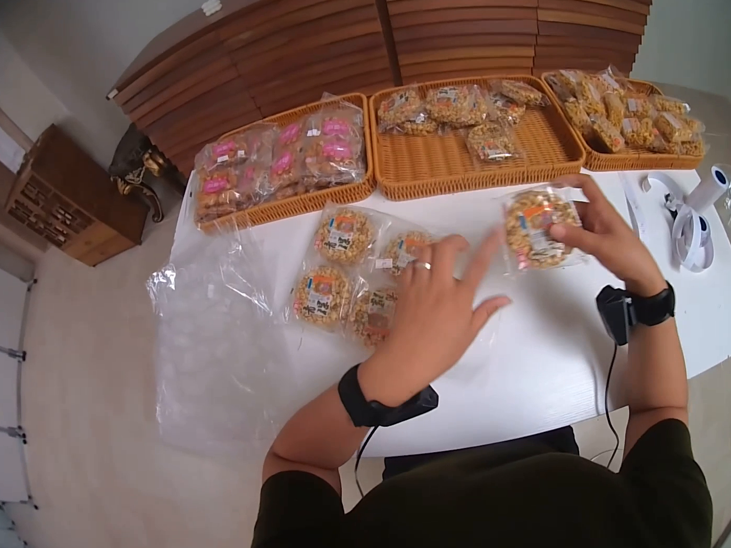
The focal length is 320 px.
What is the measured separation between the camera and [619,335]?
26.5 centimetres

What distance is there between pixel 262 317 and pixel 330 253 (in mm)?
145

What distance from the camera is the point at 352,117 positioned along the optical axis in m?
0.526

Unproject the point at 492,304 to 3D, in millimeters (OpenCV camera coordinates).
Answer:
(118, 28, 284)

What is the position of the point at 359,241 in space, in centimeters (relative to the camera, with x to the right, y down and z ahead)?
(-0.8, -4.4, 43.2)

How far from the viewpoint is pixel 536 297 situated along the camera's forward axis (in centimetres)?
39.2

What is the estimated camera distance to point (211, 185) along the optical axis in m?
0.523

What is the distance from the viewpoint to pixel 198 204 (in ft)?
1.709

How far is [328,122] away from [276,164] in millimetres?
112

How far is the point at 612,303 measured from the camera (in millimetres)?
255

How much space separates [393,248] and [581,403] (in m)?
0.336

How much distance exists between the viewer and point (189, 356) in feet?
1.541

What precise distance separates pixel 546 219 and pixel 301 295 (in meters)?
0.311

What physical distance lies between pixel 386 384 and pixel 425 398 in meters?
0.055

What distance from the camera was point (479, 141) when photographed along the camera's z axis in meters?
0.471

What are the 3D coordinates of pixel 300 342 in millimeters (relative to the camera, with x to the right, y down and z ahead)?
(-92, 96, 447)

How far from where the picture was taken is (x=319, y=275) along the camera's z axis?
42.9 cm

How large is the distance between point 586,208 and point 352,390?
29.6cm
